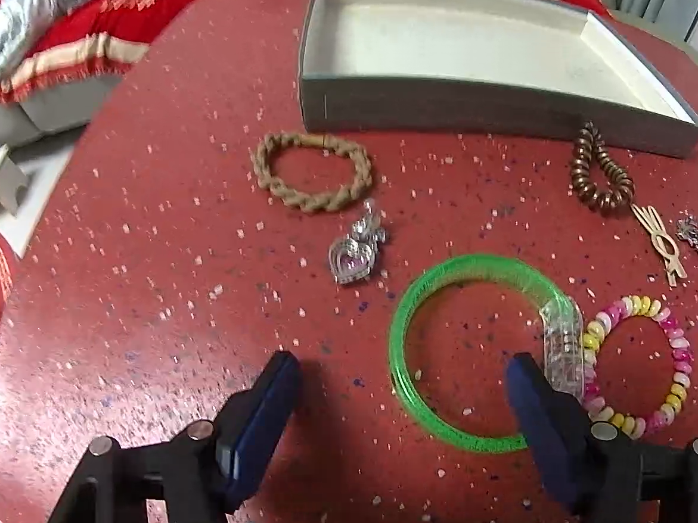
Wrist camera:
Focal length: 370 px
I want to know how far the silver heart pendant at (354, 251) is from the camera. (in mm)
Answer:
145 millimeters.
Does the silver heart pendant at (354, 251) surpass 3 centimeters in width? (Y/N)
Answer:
N.
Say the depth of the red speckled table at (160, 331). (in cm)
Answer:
12 centimeters.
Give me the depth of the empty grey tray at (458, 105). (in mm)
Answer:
179 millimeters.
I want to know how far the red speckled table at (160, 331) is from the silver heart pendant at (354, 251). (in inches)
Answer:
3 inches.
